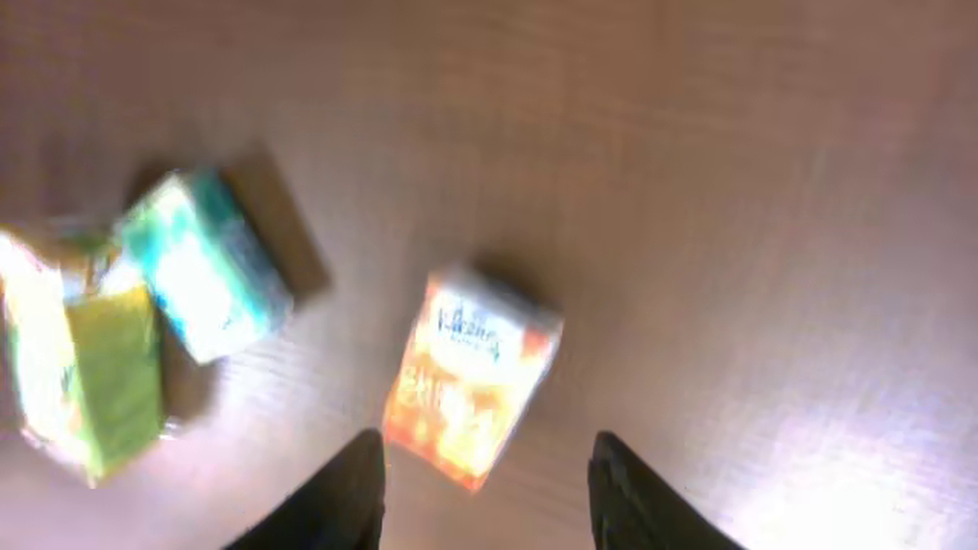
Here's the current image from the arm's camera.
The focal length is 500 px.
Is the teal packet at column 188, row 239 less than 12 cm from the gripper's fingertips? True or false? false
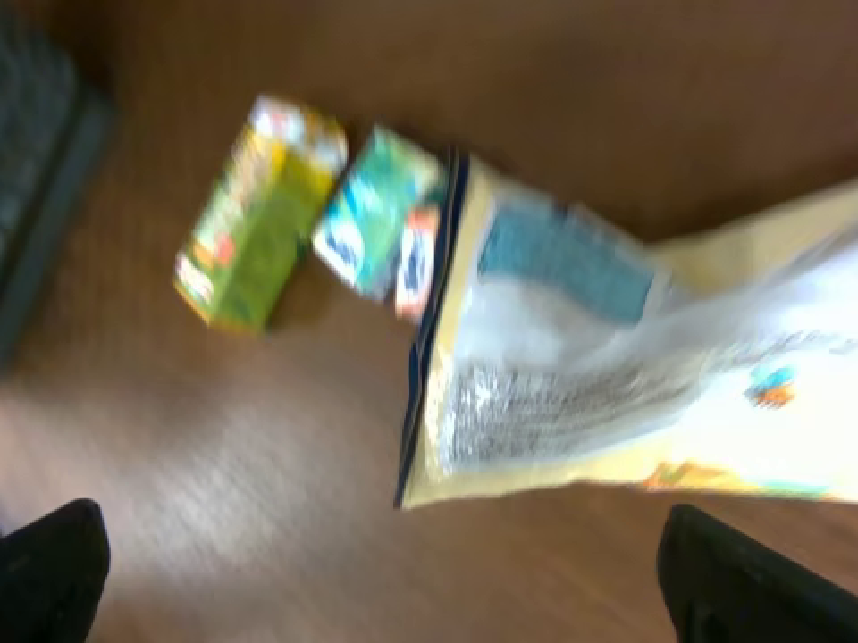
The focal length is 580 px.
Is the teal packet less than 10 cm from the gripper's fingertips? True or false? false
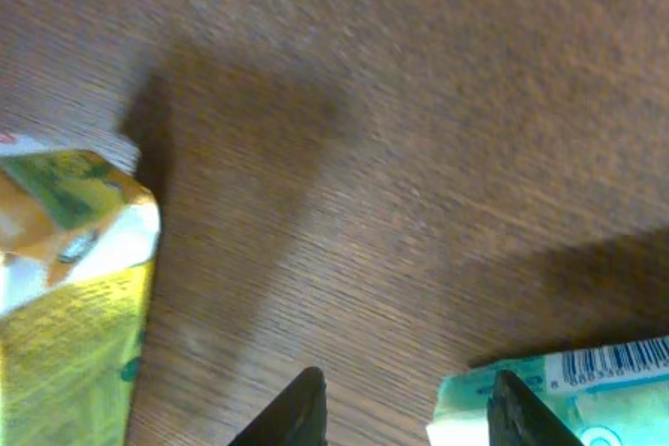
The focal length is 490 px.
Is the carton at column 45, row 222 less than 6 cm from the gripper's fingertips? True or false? false
